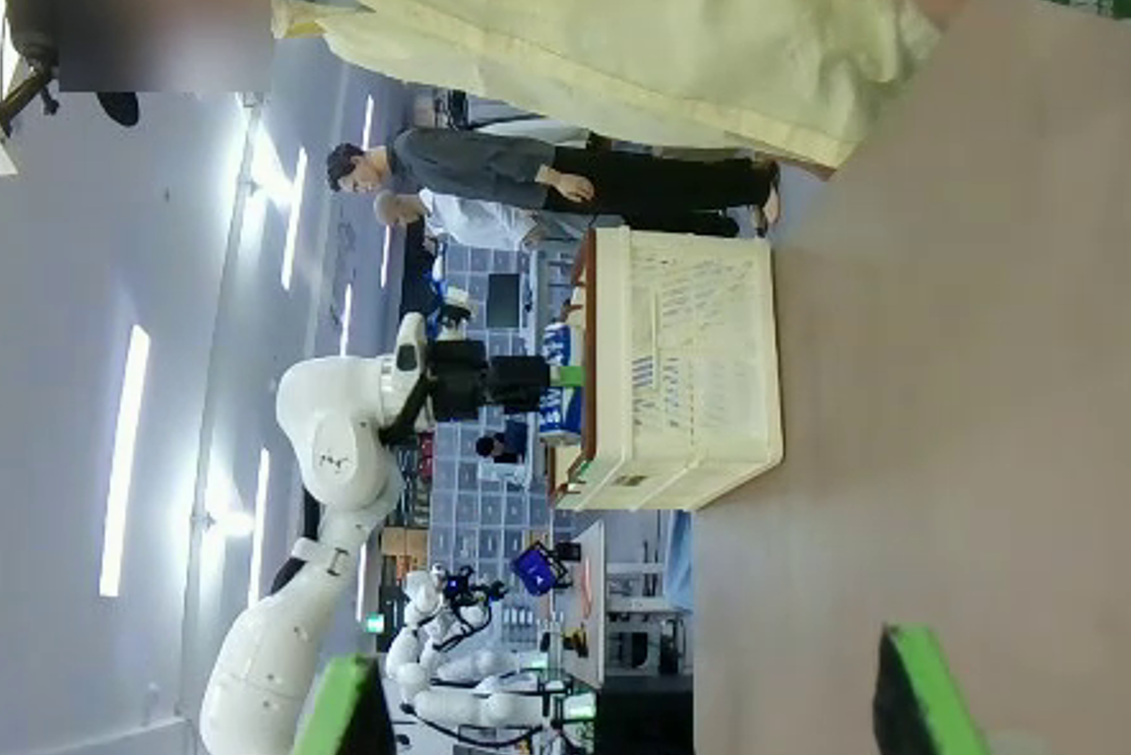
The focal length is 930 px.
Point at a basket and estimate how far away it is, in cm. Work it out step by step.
Location: (681, 382)
Opposite edges: (594, 368), (777, 385)
Size in the image = sqrt((777 - 594)^2 + (385 - 368)^2) = 184 px
Actual size: about 19.4 cm
Distance = focal length * actual size / size in the image = 930 * 19.4 / 184 = 98.1 cm
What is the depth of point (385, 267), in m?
5.985
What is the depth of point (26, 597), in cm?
258.1
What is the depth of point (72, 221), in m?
3.023
